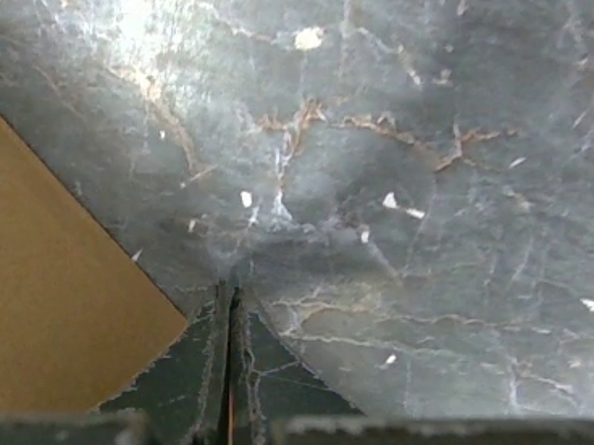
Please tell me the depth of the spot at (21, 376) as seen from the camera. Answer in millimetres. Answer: about 116 millimetres
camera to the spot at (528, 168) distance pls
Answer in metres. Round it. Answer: about 0.13 metres
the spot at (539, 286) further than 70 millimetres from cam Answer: yes
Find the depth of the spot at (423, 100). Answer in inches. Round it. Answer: about 5 inches
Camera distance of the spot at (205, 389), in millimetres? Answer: about 86 millimetres
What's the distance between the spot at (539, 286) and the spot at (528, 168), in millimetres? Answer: about 27 millimetres
